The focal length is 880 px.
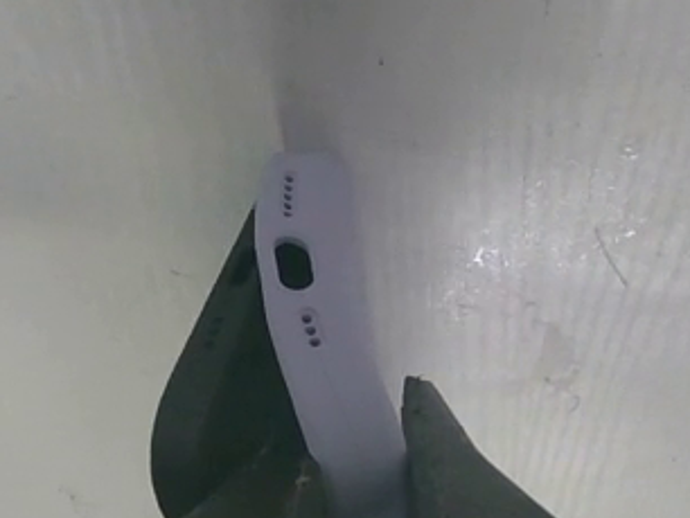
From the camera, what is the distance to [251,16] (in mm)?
136

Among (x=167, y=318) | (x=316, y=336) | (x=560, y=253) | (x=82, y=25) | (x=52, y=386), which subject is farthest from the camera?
(x=52, y=386)

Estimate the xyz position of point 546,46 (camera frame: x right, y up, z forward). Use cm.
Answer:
(3.0, 3.2, 13.3)

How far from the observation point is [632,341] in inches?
6.84

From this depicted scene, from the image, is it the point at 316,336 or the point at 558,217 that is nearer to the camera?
the point at 316,336

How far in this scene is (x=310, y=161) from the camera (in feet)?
0.485

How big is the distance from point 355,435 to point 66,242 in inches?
3.57

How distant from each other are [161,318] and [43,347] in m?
0.031

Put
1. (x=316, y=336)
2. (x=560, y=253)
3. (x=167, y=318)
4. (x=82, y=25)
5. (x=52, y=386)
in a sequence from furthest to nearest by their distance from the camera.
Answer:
(x=52, y=386)
(x=167, y=318)
(x=560, y=253)
(x=82, y=25)
(x=316, y=336)

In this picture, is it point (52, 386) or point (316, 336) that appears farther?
point (52, 386)

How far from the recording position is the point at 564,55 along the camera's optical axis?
13.4 centimetres

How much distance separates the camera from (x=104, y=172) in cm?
16.0

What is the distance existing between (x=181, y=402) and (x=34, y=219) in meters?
0.070

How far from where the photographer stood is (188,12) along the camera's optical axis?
0.136 meters

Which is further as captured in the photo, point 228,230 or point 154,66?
point 228,230

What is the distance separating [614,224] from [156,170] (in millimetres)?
82

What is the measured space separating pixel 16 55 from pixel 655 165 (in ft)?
0.348

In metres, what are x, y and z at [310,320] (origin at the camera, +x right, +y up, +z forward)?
(-0.004, -0.008, 0.115)

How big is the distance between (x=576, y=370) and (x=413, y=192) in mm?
57

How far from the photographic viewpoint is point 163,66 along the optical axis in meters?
0.143

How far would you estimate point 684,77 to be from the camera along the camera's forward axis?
0.134 meters

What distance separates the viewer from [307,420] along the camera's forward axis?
10.6cm

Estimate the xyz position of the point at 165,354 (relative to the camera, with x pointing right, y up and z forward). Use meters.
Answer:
(-0.039, -0.021, 0.192)
